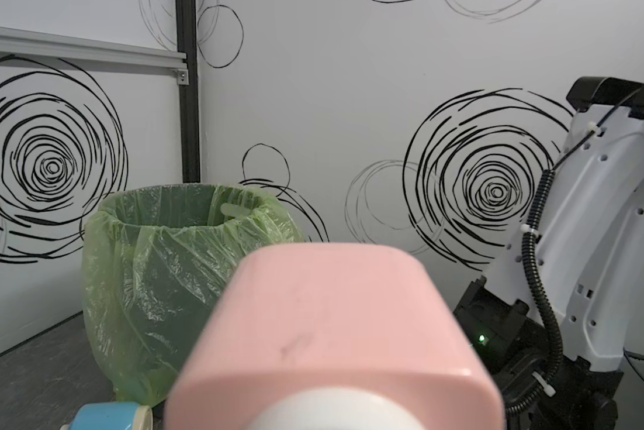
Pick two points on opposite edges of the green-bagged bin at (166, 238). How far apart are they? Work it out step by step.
Physical size ≈ 26.3 cm
Edges: (91, 347), (232, 186)
Size in the image = √((232 - 91)² + (347 - 186)²) = 214 px
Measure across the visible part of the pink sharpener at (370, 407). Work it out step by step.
Physical size ≈ 5.6 cm
Edges: (166, 407), (502, 407)
Size in the image = 502 - 166 = 336 px
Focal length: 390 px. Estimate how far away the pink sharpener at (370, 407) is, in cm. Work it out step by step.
Depth = focal length × physical size / size in the image = 390 × 5.6 / 336 = 6.5 cm
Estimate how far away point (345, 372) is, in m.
0.065
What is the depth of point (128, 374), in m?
0.391
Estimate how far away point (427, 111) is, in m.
0.719
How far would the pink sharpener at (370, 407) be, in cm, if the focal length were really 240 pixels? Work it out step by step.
Depth = focal length × physical size / size in the image = 240 × 5.6 / 336 = 4.0 cm
